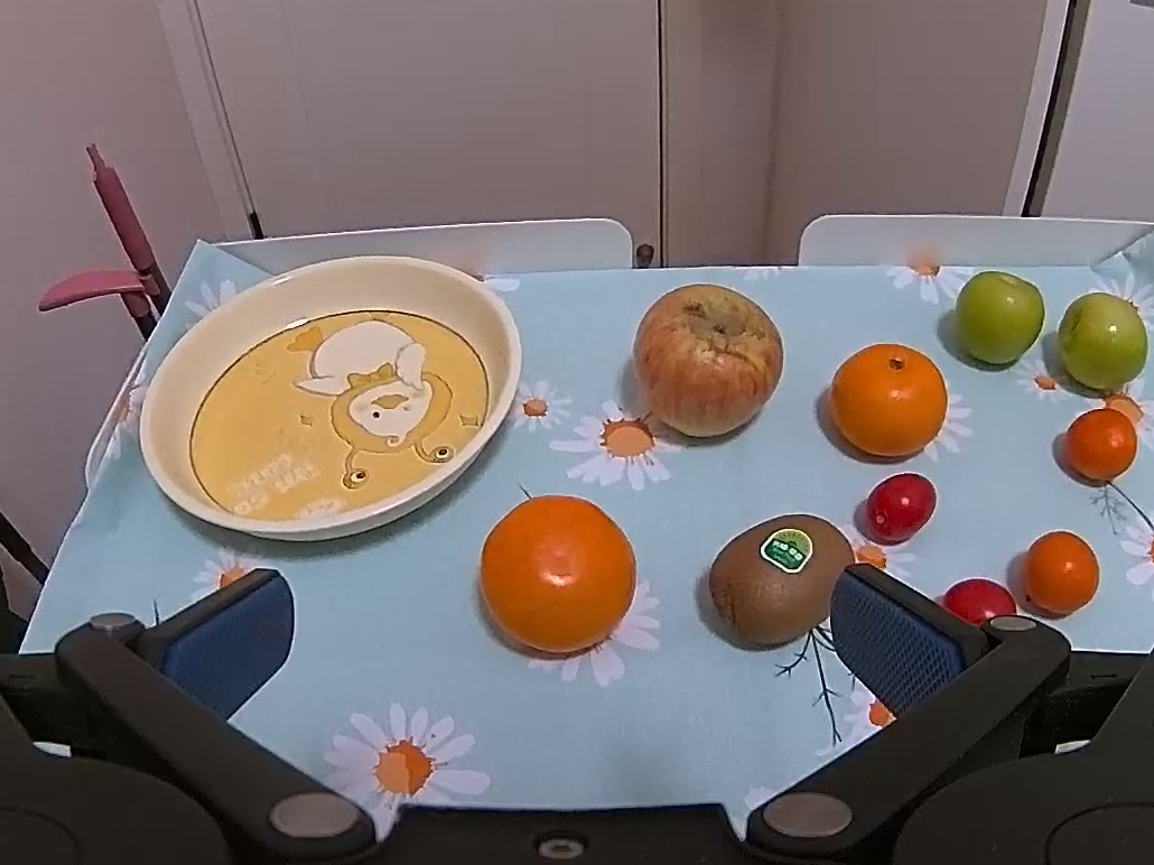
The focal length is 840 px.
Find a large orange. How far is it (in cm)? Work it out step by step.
Location: (557, 567)
Edge pixels: (557, 496), (557, 653)
Size in the image = 653 - 496 = 157 px
True size ≈ 6.0 cm
Distance from the camera = focal length × true size / size in the image = 840 × 6.0 / 157 = 32.1 cm
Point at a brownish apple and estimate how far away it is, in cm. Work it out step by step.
Location: (706, 344)
Edge pixels: (672, 427), (739, 293)
Size in the image = √((739 - 672)² + (427 - 293)²) = 150 px
True size ≈ 7.1 cm
Distance from the camera = focal length × true size / size in the image = 840 × 7.1 / 150 = 39.8 cm
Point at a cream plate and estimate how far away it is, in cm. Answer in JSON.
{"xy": [338, 390], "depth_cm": 44.0}
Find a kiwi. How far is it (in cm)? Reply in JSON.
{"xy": [774, 577], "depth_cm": 30.3}
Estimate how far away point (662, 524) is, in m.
0.370
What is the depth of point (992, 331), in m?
0.409
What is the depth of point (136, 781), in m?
0.060
